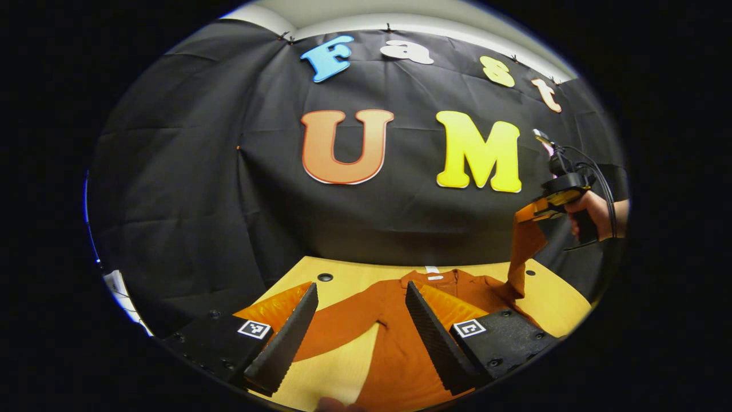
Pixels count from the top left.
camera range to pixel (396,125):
52.1 cm
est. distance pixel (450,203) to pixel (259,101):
81.9 cm
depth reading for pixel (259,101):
50.0 cm
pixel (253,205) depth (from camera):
61.4 cm
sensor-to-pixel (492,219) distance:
52.6 cm
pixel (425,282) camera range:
53.0 cm
